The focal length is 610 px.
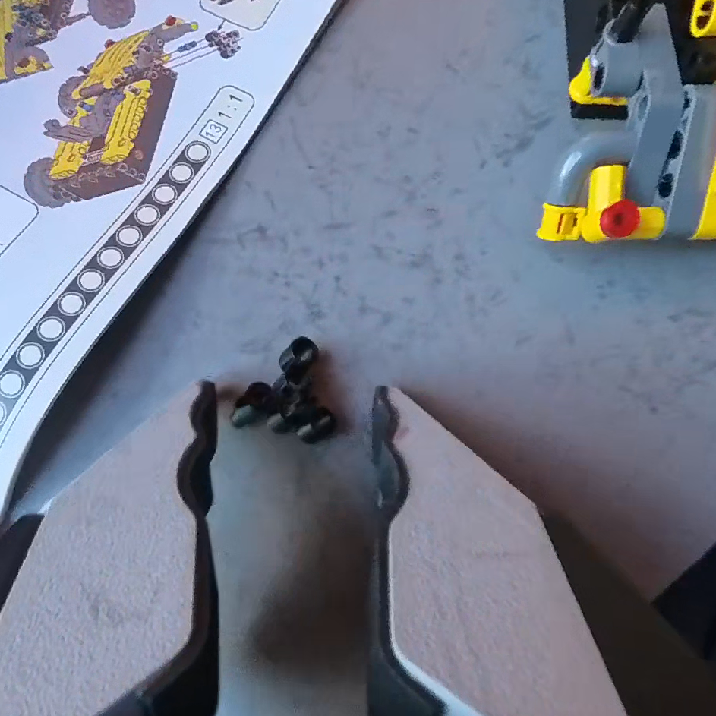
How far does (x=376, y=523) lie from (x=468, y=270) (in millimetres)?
71

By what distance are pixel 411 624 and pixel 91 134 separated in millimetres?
158

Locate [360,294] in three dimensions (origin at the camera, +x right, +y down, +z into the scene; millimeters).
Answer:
(-1, -14, 166)

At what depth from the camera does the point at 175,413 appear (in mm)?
115

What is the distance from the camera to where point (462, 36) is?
0.642ft

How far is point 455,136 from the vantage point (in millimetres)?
184

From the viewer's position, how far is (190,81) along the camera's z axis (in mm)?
182

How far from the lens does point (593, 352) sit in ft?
0.541

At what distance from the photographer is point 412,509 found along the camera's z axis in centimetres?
9.3

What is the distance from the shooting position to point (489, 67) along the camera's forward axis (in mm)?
193

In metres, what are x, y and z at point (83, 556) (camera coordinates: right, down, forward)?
(-0.038, 0.028, 0.079)

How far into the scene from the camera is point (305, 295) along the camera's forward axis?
0.165m

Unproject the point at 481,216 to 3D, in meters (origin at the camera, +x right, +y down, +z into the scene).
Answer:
(0.032, -0.035, 0.176)

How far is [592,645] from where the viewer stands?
72 mm
